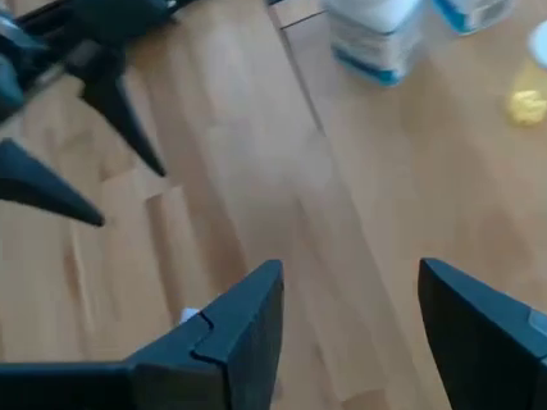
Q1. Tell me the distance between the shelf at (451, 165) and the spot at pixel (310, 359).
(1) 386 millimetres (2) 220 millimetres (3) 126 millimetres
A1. (2) 220 millimetres

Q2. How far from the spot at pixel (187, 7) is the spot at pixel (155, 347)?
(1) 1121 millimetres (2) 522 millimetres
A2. (2) 522 millimetres

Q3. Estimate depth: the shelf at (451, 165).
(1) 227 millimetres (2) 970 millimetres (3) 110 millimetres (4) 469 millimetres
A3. (1) 227 millimetres

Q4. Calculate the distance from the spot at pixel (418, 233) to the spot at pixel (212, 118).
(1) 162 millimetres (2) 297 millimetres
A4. (2) 297 millimetres

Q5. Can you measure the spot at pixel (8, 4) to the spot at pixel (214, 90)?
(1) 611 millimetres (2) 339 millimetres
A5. (2) 339 millimetres

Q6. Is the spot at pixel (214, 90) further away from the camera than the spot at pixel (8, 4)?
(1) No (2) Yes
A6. (1) No

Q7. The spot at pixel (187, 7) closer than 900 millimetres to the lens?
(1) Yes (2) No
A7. (1) Yes

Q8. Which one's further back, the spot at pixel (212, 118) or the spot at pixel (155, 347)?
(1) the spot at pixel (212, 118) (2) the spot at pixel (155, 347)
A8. (1) the spot at pixel (212, 118)

